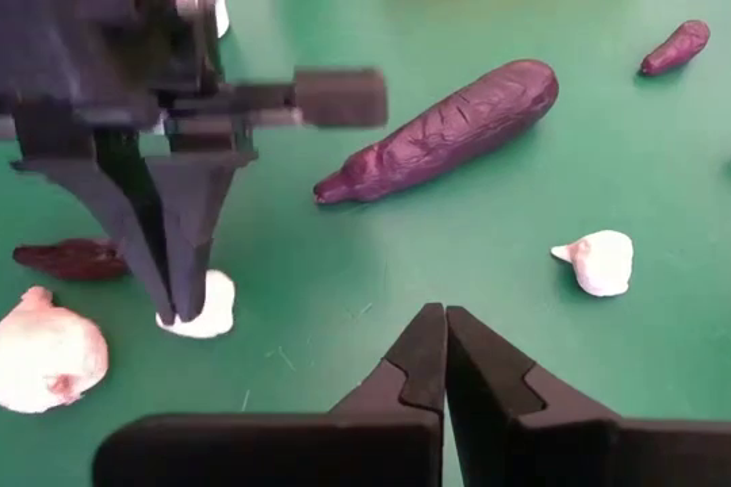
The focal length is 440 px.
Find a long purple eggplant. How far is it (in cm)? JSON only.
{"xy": [500, 106], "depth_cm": 25.1}
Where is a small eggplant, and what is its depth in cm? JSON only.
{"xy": [685, 42], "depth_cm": 30.5}
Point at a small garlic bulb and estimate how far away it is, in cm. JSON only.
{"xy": [599, 254], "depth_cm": 22.1}
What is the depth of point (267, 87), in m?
0.149
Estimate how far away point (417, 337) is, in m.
0.084
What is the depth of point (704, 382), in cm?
21.7
